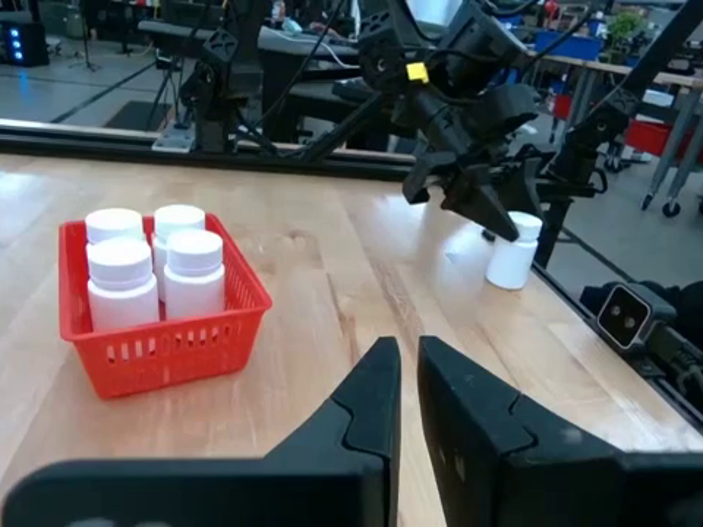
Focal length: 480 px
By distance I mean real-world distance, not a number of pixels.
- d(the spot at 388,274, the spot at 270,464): 17 in.
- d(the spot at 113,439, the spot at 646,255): 120 in.
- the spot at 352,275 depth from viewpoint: 18 in.
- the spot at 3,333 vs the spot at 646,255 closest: The spot at 3,333.
